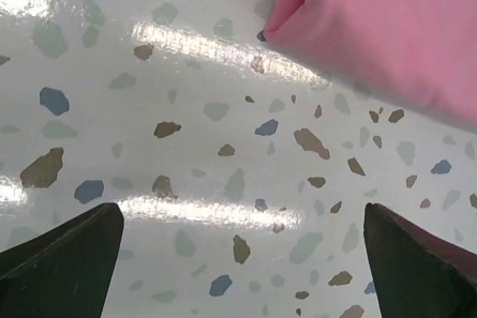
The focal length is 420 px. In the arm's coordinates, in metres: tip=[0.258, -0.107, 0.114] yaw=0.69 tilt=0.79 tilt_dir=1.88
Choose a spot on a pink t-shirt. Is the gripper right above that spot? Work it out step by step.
Pink t-shirt: pixel (429, 1)
Going straight down, the gripper lands at: (185, 165)
Offset right in the picture ≈ 0.146 m
Offset up in the picture ≈ 0.099 m
Picture right, in the arm's axes = (cos(yaw), sin(yaw)) = (cos(0.69), sin(0.69)) = (0.771, 0.637)
Picture up, in the arm's axes = (-sin(yaw), cos(yaw)) = (-0.637, 0.771)
Move = offset right × picture right + offset up × picture up = 0.146 × (0.771, 0.637) + 0.099 × (-0.637, 0.771) = (0.050, 0.169) m
Goal = tip + move = (0.258, -0.107) + (0.050, 0.169) = (0.308, 0.062) m
Length of the move = √(0.050² + 0.169²) = 0.176 m
Lined up (within 0.02 m)? 0.176 ≥ 0.02, so no
